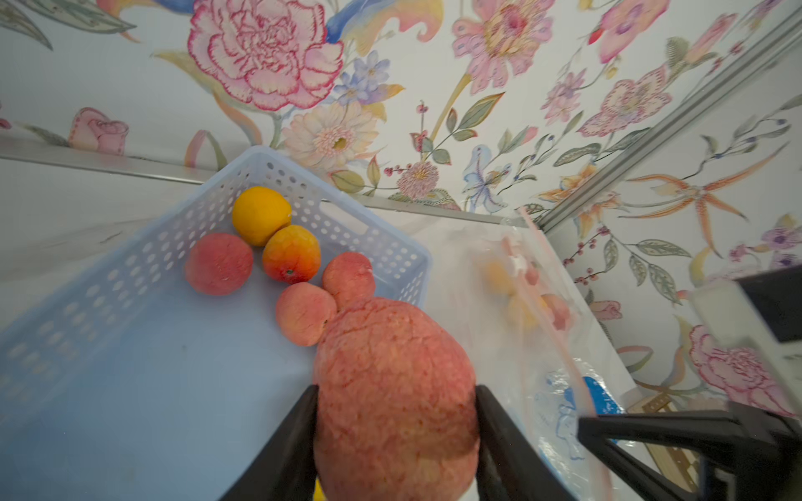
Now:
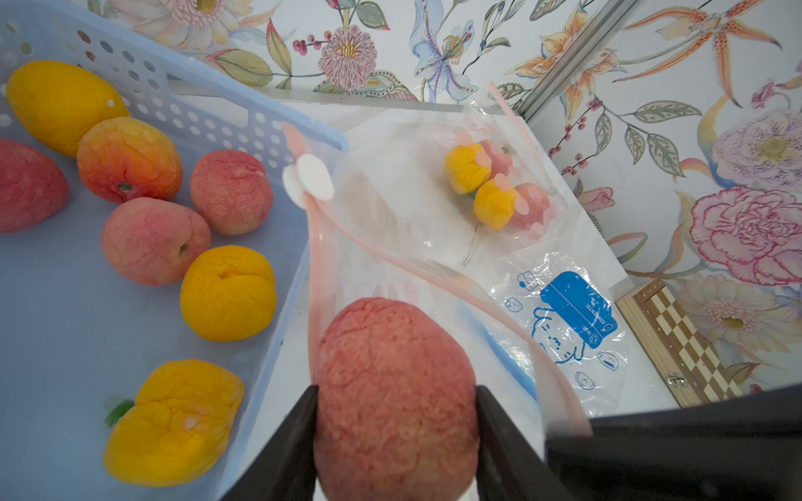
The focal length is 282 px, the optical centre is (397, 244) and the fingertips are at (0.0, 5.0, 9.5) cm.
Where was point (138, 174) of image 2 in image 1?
[302, 265]
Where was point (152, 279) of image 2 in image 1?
[306, 341]
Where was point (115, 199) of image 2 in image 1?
[280, 280]
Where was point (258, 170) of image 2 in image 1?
[369, 268]
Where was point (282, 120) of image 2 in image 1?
[390, 236]
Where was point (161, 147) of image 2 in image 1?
[316, 248]
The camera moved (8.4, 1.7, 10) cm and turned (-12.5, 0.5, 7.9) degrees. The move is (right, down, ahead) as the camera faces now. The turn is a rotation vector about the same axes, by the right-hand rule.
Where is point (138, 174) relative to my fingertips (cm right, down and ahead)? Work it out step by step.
Same point in image 1: (302, 265)
Lens distortion: small
With the camera's turn undone = (302, 265) rotated by (12.5, -0.5, -7.9) degrees = (299, 217)
Disparity in x = 299 − 138 = 161 px
Pixels from centre = 299 − 397 = -98 px
Depth = (focal length × move right − pixels from centre × move ahead) / disparity = (282 × 8.4 − (-98) × 10) / 161 = (2368.8 − (-980)) / 161 = 3348.8 / 161 = 20.8 cm
Right of the camera ≈ -19.2 cm
Down from the camera ≈ -4.9 cm
Offset = (right, down, depth) − fingertips = (-19.2, -4.9, 20.8) − (0.0, 5.0, 9.5) = (-19.2, -9.9, 11.3) cm
Between the fingers? no
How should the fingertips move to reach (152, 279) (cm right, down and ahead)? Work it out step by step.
Same point in image 1: (306, 341)
Lens distortion: small
With the camera's turn undone = (306, 341) rotated by (12.5, -0.5, -7.9) degrees = (318, 287)
Disparity in x = 318 − 152 = 166 px
Pixels from centre = 318 − 397 = -79 px
Depth = (focal length × move right − pixels from centre × move ahead) / disparity = (282 × 8.4 − (-79) × 10) / 166 = (2368.8 − (-790)) / 166 = 3158.8 / 166 = 19.0 cm
Right of the camera ≈ -16.6 cm
Down from the camera ≈ 2.2 cm
Offset = (right, down, depth) − fingertips = (-16.6, 2.2, 19.0) − (0.0, 5.0, 9.5) = (-16.6, -2.8, 9.5) cm
Between the fingers? no
